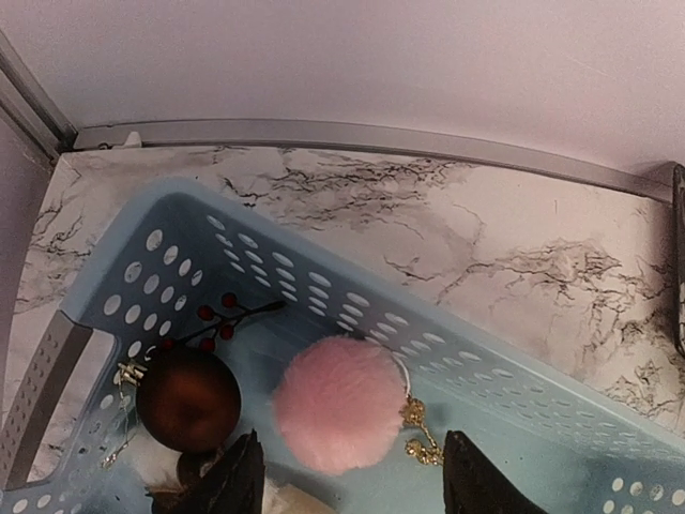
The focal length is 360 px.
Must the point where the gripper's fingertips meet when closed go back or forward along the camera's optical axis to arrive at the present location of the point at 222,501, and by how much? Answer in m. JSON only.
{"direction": "back", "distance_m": 0.031}

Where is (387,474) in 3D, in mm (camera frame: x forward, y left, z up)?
(164, -20, -108)

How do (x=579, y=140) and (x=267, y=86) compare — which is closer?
(x=267, y=86)

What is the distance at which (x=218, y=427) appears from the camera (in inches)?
5.49

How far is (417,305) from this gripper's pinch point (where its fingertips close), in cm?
4.9

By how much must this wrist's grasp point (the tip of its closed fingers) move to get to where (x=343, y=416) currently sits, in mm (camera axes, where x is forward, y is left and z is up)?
(37, 3, -5)

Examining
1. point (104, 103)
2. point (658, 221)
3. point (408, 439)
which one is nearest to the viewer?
point (408, 439)

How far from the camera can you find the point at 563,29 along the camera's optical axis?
0.154m

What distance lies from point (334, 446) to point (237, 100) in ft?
0.739

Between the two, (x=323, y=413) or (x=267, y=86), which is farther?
(x=267, y=86)

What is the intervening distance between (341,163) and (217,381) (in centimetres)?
15.1

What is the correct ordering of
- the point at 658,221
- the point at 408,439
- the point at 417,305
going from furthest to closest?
1. the point at 658,221
2. the point at 408,439
3. the point at 417,305

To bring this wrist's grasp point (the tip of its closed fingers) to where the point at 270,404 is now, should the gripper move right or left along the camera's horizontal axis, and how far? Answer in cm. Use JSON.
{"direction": "left", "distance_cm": 4.1}

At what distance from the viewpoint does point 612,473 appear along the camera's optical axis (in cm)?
15.3

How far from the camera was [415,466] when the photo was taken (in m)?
0.166

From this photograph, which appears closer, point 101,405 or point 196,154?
point 101,405

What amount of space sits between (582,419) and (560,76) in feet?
0.670

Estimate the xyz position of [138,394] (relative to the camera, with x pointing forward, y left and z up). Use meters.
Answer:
(0.132, 0.092, -0.057)

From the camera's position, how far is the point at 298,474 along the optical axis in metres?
0.159

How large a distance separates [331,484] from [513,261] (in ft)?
0.552

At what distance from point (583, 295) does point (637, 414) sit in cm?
11.9

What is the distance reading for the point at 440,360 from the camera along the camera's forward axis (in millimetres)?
142

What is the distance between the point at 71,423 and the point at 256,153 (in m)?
0.187

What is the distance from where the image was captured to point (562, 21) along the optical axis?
0.149 metres

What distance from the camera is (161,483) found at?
138mm

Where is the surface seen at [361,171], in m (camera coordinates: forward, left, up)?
(0.224, -0.007, 0.058)

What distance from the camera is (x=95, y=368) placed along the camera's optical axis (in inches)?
4.61
